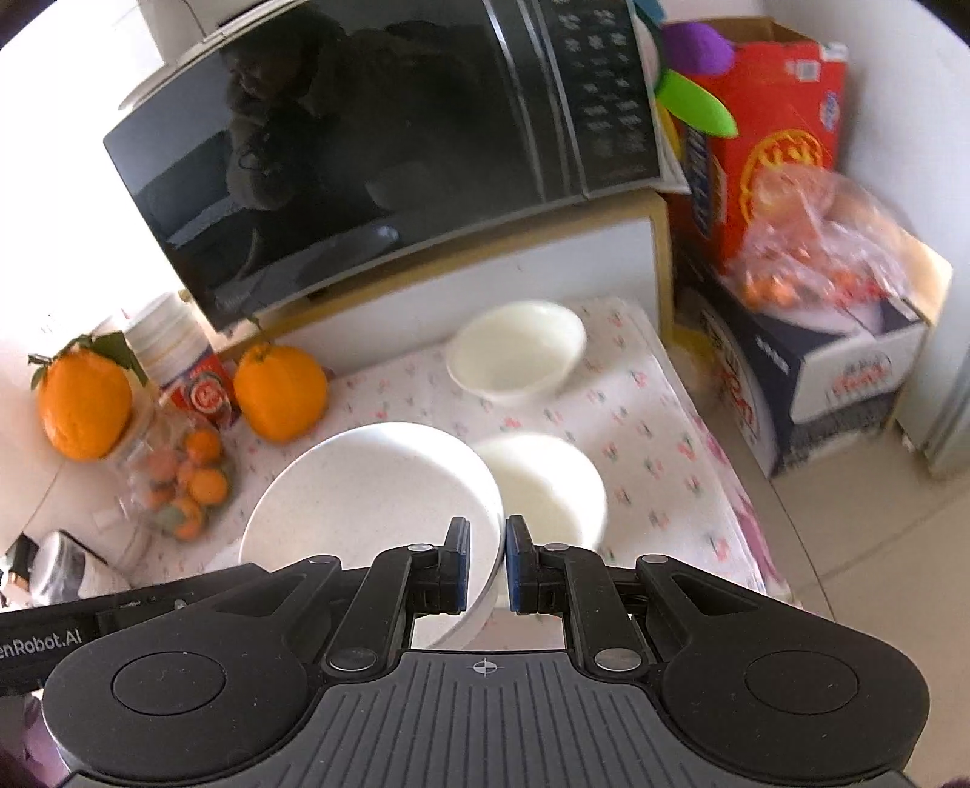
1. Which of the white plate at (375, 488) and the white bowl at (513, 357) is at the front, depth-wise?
The nearer to the camera, of the white plate at (375, 488) and the white bowl at (513, 357), is the white plate.
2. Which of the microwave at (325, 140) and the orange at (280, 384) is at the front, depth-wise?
The nearer to the camera, of the microwave at (325, 140) and the orange at (280, 384), is the microwave.
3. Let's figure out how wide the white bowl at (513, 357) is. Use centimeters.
The width of the white bowl at (513, 357) is 11.2 cm.
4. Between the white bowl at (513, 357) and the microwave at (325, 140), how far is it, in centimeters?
The distance from the microwave at (325, 140) to the white bowl at (513, 357) is 24.8 cm.
